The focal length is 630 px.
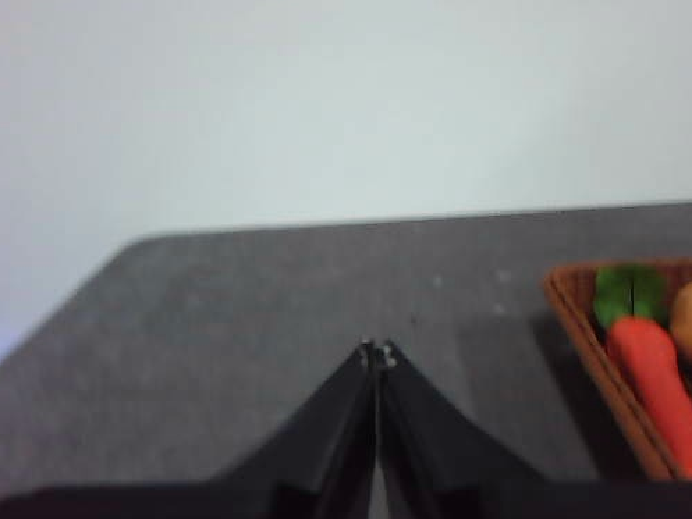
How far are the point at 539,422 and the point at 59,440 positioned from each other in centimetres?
31.6

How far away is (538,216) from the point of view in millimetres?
779

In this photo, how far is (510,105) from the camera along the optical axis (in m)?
0.741

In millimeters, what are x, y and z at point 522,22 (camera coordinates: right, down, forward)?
(201, -270, 703)

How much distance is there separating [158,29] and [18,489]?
1.662ft

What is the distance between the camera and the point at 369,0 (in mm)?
696

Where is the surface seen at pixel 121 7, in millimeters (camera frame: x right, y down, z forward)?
(-247, -278, 703)

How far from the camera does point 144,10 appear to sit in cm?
70.4

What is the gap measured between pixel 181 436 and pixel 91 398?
96mm

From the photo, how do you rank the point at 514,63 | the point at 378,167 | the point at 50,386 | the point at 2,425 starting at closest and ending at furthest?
the point at 2,425, the point at 50,386, the point at 514,63, the point at 378,167

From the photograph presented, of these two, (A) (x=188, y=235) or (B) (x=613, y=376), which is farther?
(A) (x=188, y=235)

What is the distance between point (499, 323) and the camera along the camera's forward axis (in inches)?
21.11

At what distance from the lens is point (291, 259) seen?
0.709 metres

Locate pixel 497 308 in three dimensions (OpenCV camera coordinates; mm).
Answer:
(136, 44, 561)

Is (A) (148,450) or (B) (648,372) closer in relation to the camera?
(B) (648,372)

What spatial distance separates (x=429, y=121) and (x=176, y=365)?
0.417 meters

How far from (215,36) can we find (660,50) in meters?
0.513

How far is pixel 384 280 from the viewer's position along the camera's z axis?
0.634m

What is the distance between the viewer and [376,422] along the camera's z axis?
0.121 m

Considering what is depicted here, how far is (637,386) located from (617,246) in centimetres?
33.0

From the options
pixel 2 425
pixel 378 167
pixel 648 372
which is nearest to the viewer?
pixel 648 372

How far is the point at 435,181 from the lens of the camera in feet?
2.564

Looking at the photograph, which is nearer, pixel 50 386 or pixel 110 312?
pixel 50 386
